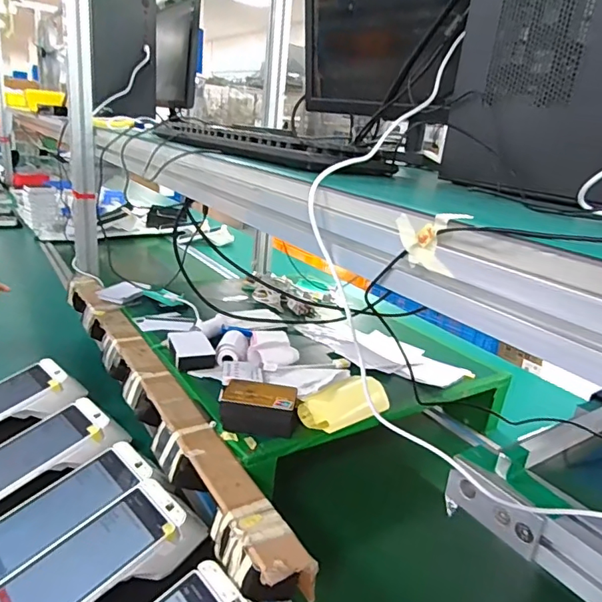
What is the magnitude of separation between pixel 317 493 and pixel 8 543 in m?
0.386

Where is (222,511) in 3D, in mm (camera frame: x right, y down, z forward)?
(-77, 204, 481)

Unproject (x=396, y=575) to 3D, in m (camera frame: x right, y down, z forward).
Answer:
(0.133, 0.380, 0.686)

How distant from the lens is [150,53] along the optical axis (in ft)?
4.180

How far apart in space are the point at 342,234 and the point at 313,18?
490mm

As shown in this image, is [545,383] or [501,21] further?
[545,383]

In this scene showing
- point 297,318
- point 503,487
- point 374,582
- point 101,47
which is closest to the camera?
point 503,487

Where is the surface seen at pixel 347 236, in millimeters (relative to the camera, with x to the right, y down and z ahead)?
(37, -52, 396)

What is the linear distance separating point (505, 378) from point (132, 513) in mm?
592

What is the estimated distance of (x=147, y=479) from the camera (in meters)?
0.551

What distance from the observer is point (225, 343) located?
2.466ft

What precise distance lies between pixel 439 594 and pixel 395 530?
0.094 m

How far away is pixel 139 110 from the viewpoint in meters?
1.311

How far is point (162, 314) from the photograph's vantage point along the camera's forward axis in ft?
2.988

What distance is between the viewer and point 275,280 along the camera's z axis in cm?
108.2

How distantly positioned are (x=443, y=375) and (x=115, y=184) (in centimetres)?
168.9

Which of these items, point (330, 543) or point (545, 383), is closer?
point (330, 543)

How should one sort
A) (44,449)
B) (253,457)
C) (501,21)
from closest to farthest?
1. (501,21)
2. (253,457)
3. (44,449)

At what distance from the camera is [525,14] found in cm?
43.8

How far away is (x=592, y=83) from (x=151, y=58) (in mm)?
1151

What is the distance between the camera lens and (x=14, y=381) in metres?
0.747

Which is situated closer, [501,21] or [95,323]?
[501,21]

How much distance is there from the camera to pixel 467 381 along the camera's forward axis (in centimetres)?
77.5
